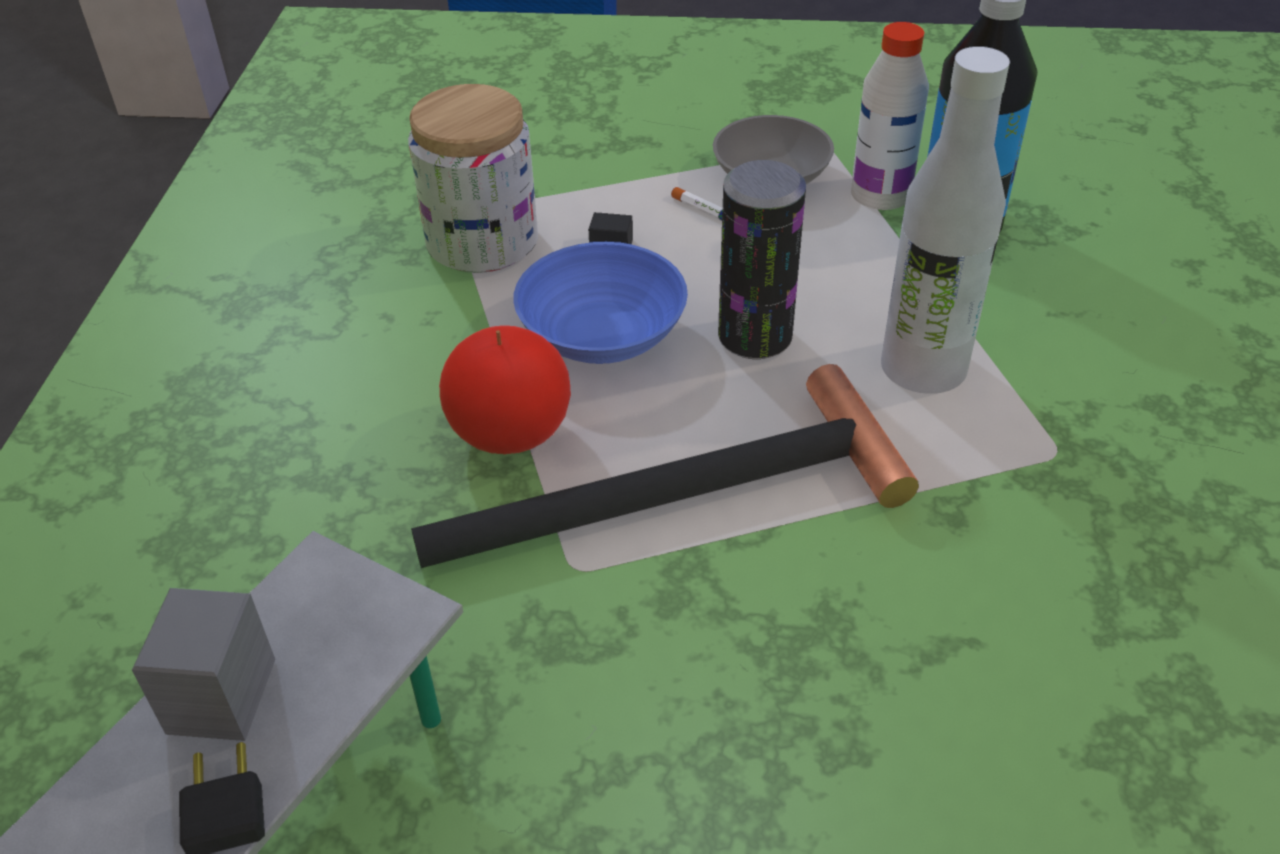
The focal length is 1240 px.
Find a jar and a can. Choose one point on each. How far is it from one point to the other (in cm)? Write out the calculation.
Jar: at (473, 177), depth ≈ 88.6 cm
Can: at (760, 257), depth ≈ 80.8 cm
Difference across the image ≈ 20.8 cm
Depth difference = 88.6 - 80.8 = 7.8 cm
Straight-line distance = √(difference across the image² + depth difference²) = √(20.8² + 7.8²) = 22.2 cm
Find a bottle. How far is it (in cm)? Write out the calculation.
Location: (949, 235)
Opposite edges: (904, 209), (999, 230)
Size in pixels = √((999 - 904)² + (230 - 209)²) = 97 px
True size ≈ 5.9 cm
Distance = focal length · true size / size in pixels = 1240 · 5.9 / 97 = 75.4 cm
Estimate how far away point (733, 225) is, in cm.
80.2
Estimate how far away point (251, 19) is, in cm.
313.7
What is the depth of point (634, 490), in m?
0.756
